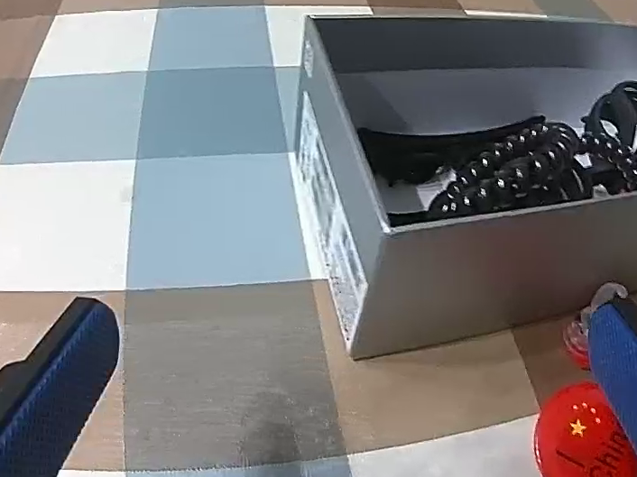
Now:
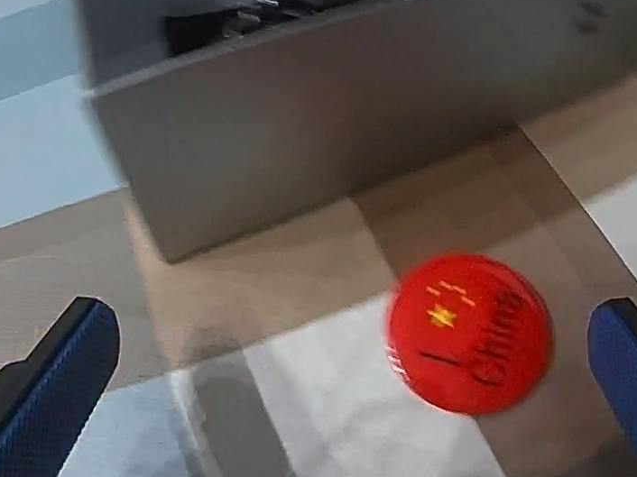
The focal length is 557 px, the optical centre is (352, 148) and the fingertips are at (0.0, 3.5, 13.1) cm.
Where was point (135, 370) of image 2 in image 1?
[315, 446]
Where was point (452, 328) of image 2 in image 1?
[583, 438]
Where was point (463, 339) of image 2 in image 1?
[589, 448]
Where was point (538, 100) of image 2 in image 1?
out of view
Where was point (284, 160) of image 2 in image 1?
[472, 299]
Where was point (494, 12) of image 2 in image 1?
out of view
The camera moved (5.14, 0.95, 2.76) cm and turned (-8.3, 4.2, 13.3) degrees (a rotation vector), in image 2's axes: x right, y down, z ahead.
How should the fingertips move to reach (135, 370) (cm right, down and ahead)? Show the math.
In image 1: (315, 446)
Lens distortion: too large to triangulate
Estimated depth: about 12.7 cm
Right of the camera: about -5.6 cm
Down from the camera: about 5.7 cm
From the fingertips = (right, down, depth) - fingertips = (-5.6, 5.7, 12.7) - (0.0, 3.5, 13.1) = (-5.6, 2.2, -0.4) cm
Between the fingers? no
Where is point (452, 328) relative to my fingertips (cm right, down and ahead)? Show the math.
In image 1: (583, 438)
Lens distortion: too large to triangulate
Estimated depth: about 13.1 cm
Right of the camera: about 2.5 cm
Down from the camera: about 4.5 cm
From the fingertips = (right, down, depth) - fingertips = (2.5, 4.5, 13.1) - (0.0, 3.5, 13.1) = (2.5, 1.0, 0.0) cm
Between the fingers? maybe
